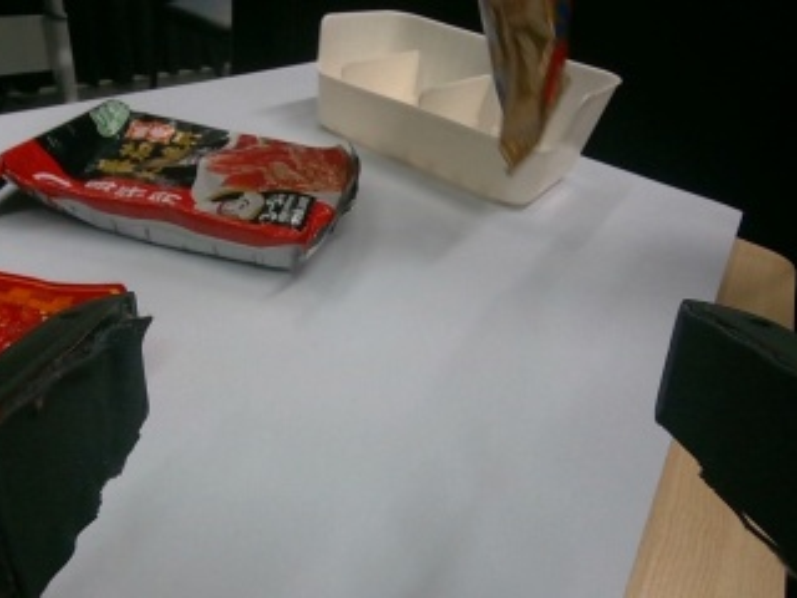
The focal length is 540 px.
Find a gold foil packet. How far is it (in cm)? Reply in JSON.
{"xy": [524, 43], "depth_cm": 26.7}
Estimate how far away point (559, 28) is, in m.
0.257
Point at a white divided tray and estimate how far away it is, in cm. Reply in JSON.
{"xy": [399, 113], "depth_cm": 43.5}
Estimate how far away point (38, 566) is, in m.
0.064
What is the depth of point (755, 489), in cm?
7.4
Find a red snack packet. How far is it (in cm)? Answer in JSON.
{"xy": [195, 188], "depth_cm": 32.0}
